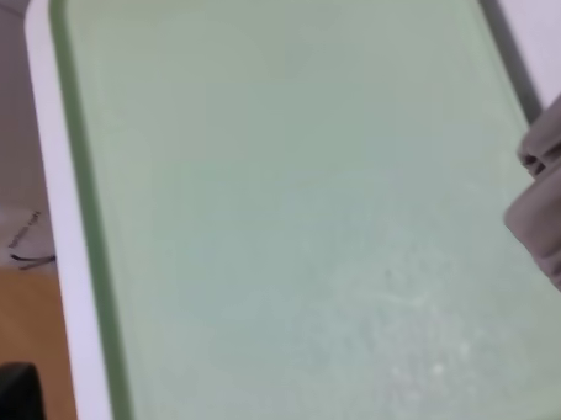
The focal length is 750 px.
Prompt: Pixel (499, 164) and the tray @ (297, 208): which is further from the camera?
Response: tray @ (297, 208)

Prompt: Find the distance between pixel (106, 393) and the tray @ (297, 208). Report lengths in metres. Round it. Digits only.
Response: 0.16

Prompt: Of the two, pixel (492, 30) and pixel (164, 62), which is closest to the camera?
Response: pixel (492, 30)

Prompt: depth of pixel (106, 393)
Report lengths in metres. Round it. Digits only.
Response: 0.43

Prompt: Tell me whether pixel (402, 168) is closer to the camera than pixel (546, 334).
Response: no

Prompt: Tell me the distance from the viewpoint to pixel (36, 185). Report lengths in metres. Round it. Digits only.
Response: 0.87

Prompt: How far would I have to move to get from pixel (546, 334) to pixel (492, 30) in a straight line in metres? Round it. Digits only.
Response: 0.14

